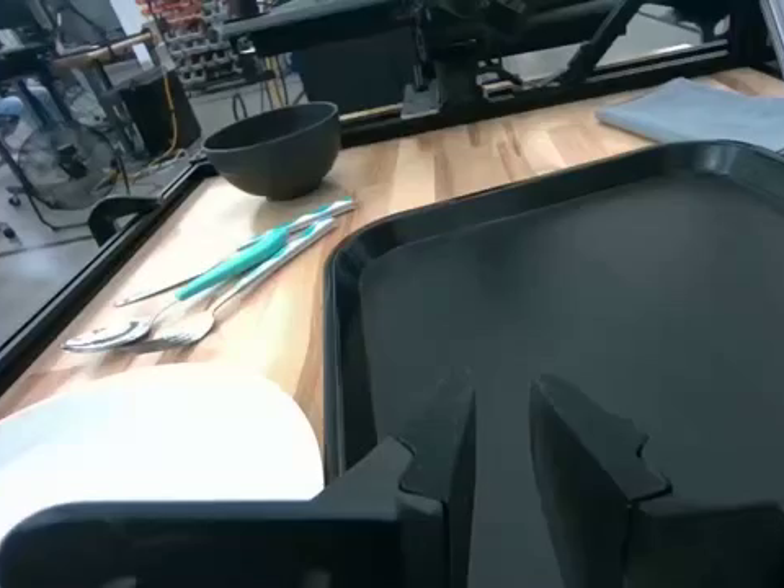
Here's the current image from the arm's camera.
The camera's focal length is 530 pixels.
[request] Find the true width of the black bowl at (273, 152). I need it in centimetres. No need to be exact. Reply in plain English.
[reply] Measured across, the black bowl at (273, 152) comes to 13cm.
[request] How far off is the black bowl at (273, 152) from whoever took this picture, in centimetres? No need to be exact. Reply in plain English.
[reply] The depth of the black bowl at (273, 152) is 53cm.
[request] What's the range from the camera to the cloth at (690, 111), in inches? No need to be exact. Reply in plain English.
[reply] Looking through the camera, the cloth at (690, 111) is about 21in away.
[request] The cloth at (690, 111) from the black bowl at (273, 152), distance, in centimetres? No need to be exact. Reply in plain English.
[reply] The cloth at (690, 111) and the black bowl at (273, 152) are 42cm apart.
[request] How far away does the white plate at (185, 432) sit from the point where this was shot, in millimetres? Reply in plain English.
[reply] In this image, the depth of the white plate at (185, 432) is roughly 317mm.
